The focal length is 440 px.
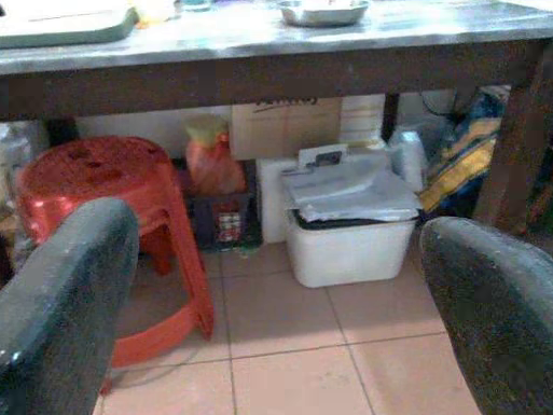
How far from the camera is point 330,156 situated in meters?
1.206

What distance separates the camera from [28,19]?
2.273ft

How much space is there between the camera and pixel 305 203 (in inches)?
42.68

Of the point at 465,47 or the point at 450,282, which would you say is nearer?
the point at 450,282

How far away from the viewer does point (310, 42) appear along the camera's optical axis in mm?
605

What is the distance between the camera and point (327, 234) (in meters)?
1.102

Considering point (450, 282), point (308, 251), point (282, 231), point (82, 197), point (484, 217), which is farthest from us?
point (282, 231)

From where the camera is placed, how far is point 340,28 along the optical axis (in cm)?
67.5

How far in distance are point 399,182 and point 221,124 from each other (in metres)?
0.505

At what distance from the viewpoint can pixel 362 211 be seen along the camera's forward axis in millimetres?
1080

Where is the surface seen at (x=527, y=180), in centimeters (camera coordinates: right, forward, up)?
(47.7, 85.0, 5.2)

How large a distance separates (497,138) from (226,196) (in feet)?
2.362

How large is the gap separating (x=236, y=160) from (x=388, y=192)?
423 millimetres

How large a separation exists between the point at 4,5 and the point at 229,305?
82.5 cm

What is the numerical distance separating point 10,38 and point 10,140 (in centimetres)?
58.7

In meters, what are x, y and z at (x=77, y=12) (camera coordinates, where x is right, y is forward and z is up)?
(-0.345, 0.728, 0.338)

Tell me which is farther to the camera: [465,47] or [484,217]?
[484,217]

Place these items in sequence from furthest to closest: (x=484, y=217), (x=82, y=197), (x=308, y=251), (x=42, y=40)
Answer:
(x=308, y=251), (x=484, y=217), (x=82, y=197), (x=42, y=40)

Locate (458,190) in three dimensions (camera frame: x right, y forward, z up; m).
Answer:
(0.492, 1.203, 0.047)

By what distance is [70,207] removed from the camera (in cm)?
76.0

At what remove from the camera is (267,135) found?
1192 millimetres

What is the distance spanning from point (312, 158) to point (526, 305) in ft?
3.756

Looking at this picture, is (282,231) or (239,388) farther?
(282,231)
